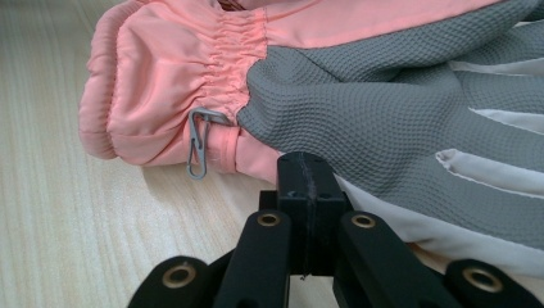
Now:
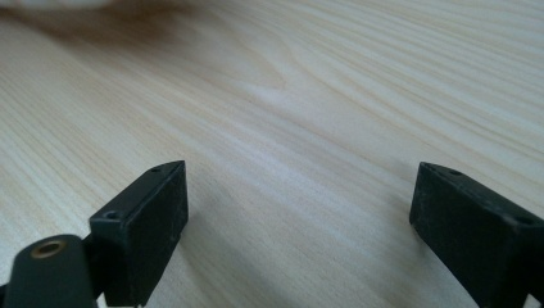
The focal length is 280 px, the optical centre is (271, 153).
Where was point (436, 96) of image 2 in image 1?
out of view
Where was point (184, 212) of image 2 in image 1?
on the gripper
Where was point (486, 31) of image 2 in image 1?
out of view
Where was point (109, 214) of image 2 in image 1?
on the gripper
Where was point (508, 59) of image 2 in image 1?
out of view
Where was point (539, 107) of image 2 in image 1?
out of view
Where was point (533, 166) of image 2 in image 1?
out of view
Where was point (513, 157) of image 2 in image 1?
out of view
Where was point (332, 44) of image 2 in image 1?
out of view
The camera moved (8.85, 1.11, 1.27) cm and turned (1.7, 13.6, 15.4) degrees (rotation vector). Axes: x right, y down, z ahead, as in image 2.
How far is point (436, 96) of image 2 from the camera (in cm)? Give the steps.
In image 1: out of view, so can't triangulate
Estimated depth ~ 13.0 cm
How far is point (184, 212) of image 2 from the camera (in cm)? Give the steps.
In image 1: it moves with the camera, so can't triangulate
Estimated depth ~ 9.6 cm
